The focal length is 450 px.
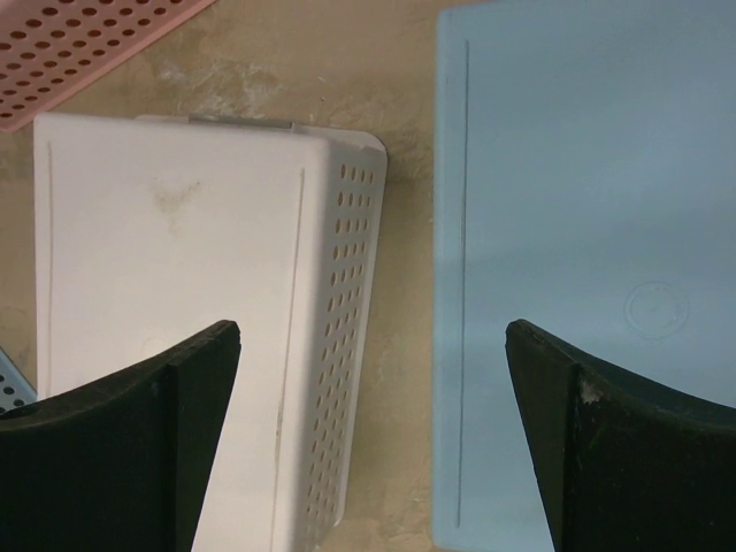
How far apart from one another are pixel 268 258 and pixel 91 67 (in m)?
0.242

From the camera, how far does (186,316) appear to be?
0.254m

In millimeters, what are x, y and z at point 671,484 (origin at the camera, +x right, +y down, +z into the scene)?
(44, 30, 67)

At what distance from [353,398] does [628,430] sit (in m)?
0.261

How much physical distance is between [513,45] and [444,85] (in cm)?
3.3

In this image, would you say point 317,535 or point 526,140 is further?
point 317,535

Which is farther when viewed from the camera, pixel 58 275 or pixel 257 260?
pixel 58 275

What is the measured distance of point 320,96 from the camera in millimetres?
303

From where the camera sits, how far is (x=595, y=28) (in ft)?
0.603

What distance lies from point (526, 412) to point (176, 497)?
9.5cm

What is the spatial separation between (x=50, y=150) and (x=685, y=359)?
352 millimetres

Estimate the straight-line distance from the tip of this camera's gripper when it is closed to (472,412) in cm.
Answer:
9.7

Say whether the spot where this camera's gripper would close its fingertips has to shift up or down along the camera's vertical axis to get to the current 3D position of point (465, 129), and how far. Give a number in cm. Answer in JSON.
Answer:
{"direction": "up", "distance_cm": 8.5}

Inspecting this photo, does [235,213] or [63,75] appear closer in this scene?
[235,213]

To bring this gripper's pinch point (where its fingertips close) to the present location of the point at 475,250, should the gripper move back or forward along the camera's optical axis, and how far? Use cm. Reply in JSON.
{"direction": "forward", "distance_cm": 5.9}

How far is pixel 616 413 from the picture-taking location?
0.081m

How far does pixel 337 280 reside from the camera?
0.255m

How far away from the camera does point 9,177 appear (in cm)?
38.4

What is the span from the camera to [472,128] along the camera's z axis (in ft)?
0.664

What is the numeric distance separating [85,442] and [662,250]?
0.679 ft

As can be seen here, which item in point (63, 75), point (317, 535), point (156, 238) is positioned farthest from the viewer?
point (63, 75)

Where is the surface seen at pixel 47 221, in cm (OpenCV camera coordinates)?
(-20.0, -3.7, 27.1)

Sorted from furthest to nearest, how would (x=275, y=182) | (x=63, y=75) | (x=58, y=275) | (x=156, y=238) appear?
(x=63, y=75) → (x=58, y=275) → (x=156, y=238) → (x=275, y=182)

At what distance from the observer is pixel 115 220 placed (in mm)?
258

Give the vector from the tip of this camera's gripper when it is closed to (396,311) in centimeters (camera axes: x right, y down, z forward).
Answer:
(1.5, 0.4, 16.1)

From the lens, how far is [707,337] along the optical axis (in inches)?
7.36

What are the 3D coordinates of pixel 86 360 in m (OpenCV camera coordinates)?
(-0.180, 0.049, 0.279)
